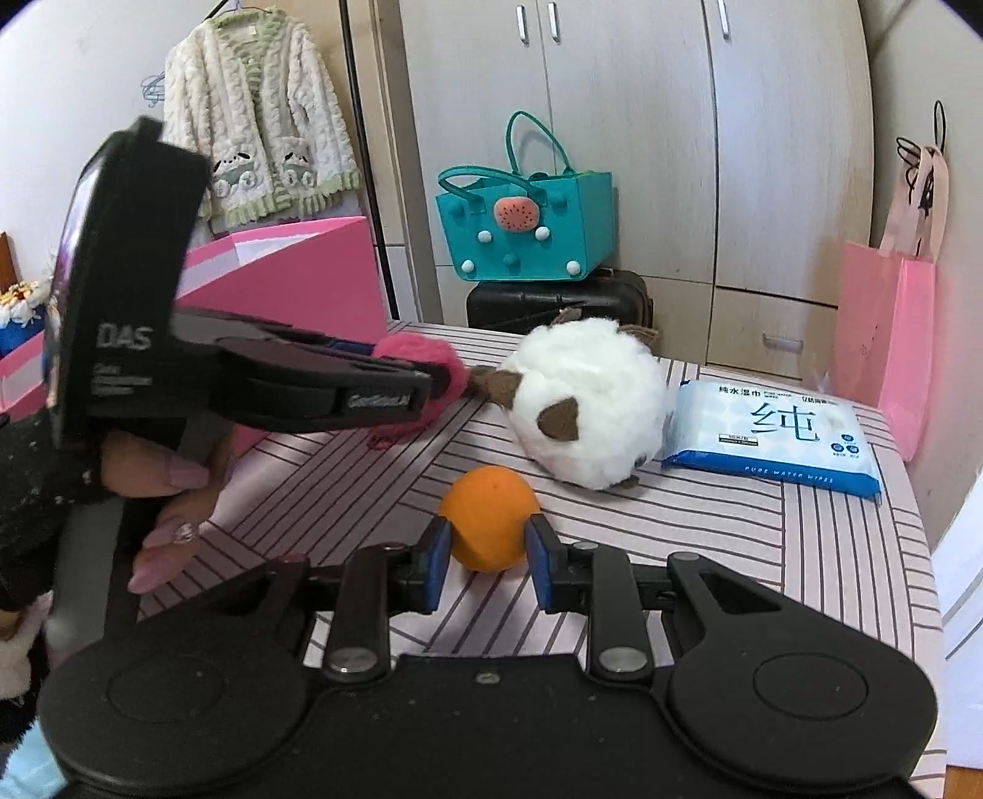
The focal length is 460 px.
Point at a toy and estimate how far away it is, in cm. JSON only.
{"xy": [582, 389], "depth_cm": 18.7}
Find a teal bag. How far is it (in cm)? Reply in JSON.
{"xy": [510, 225], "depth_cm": 79.7}
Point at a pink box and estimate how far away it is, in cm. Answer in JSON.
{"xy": [308, 276], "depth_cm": 28.4}
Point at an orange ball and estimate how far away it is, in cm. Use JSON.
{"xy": [489, 503], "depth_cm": 14.3}
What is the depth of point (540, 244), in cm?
81.8
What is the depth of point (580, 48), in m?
0.703
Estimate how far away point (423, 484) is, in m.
0.232
